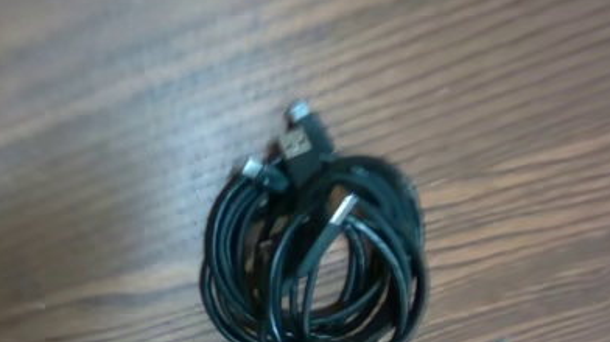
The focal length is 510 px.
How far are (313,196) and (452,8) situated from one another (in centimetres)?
13.9

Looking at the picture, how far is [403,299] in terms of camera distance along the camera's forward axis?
0.231 meters

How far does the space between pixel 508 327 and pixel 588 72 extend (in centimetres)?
15.1

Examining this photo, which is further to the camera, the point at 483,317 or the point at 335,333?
the point at 483,317

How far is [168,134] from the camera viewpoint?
22.9 centimetres

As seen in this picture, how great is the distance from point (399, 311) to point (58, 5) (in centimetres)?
20.5

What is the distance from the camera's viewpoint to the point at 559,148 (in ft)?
0.983

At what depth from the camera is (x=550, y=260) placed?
0.967ft

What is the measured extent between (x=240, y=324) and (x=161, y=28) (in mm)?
141

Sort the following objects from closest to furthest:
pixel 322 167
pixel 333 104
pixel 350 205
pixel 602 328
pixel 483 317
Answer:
1. pixel 350 205
2. pixel 322 167
3. pixel 333 104
4. pixel 483 317
5. pixel 602 328

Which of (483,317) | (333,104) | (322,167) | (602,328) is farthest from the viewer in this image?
(602,328)

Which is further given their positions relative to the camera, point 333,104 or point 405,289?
point 333,104

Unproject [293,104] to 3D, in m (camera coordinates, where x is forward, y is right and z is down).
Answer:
(0.249, -0.006, -0.032)

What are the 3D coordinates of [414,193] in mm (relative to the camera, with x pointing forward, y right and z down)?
(269, 56, 12)

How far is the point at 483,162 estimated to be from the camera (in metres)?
0.283

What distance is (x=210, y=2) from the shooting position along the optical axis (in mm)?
238

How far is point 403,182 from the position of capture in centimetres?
26.3

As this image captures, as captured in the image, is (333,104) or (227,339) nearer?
(227,339)

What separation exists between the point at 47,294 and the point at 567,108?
0.948 feet

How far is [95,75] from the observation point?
0.719 feet

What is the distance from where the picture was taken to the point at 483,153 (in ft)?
0.929

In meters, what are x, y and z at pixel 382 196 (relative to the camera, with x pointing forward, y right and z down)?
(0.230, 0.033, 0.012)

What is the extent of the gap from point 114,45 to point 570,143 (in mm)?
250
